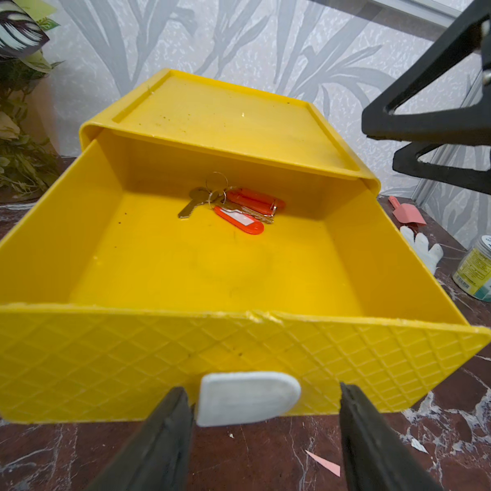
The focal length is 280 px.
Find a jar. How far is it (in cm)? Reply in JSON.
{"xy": [489, 268], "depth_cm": 47.8}
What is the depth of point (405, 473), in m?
0.06
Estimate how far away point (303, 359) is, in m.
0.10
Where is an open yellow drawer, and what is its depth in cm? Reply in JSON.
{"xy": [170, 365], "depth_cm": 9.4}
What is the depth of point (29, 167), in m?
0.44
